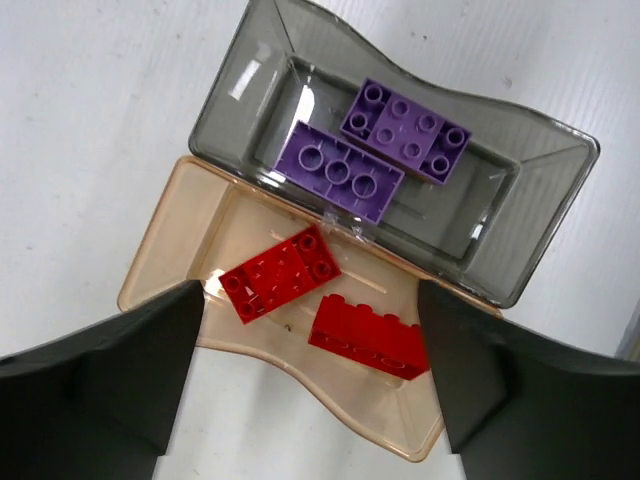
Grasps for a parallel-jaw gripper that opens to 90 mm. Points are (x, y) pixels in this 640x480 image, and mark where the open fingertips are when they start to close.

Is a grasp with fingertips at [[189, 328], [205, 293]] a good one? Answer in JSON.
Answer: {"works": false, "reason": "slips"}

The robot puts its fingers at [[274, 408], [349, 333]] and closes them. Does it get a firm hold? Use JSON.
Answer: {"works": true}

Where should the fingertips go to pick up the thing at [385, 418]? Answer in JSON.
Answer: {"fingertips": [[305, 397], [322, 350]]}

